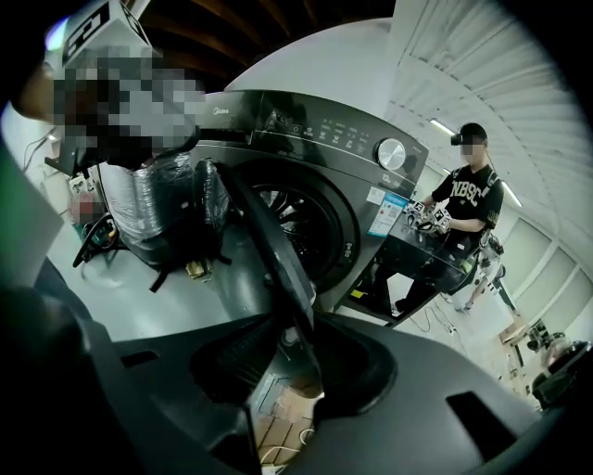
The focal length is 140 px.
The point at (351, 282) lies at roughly 45 cm from the camera.
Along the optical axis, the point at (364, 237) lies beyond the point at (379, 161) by 11 cm.
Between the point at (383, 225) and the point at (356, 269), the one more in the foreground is the point at (383, 225).
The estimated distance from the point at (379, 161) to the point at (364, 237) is 18 cm.
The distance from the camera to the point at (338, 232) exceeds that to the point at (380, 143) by 14 cm.
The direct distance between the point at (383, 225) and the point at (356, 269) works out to 16 cm.
